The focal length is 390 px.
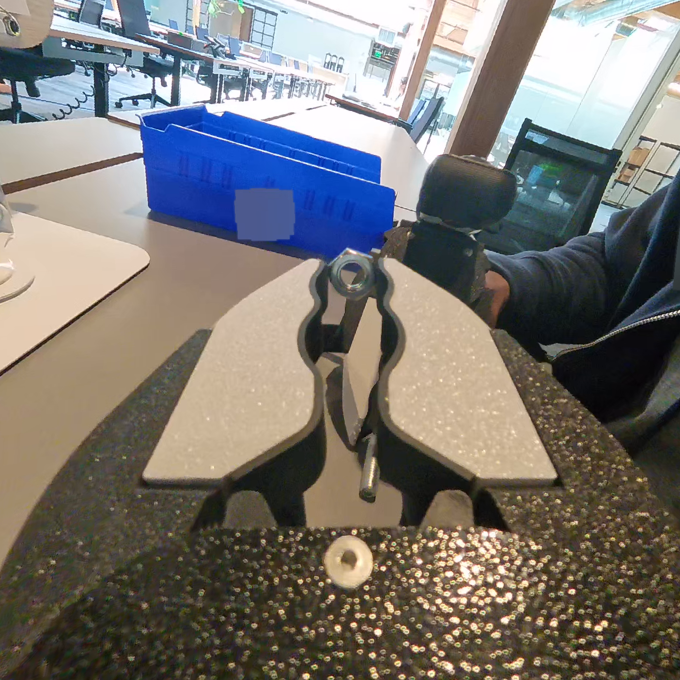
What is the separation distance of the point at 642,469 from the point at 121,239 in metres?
0.469

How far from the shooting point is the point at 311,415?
7.5 centimetres

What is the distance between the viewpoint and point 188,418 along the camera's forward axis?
0.075 m

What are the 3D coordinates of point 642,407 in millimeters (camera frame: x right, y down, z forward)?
(230, 49, 295)

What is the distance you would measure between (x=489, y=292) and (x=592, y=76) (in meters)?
4.376

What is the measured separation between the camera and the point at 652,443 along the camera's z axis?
0.879 ft

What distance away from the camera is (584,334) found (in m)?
0.412

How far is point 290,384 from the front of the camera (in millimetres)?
81

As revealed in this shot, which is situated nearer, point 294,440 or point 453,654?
point 453,654

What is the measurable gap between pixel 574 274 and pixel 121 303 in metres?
0.418

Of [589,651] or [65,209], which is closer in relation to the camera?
[589,651]

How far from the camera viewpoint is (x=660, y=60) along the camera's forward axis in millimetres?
2314

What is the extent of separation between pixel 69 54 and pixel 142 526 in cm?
286.4

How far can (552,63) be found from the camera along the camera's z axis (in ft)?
12.303

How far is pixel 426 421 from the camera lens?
2.88 inches

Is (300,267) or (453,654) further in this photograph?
(300,267)

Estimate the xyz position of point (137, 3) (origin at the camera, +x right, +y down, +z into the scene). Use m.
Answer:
(-1.991, -3.330, 3.559)

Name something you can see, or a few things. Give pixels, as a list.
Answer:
- nut (350, 280)
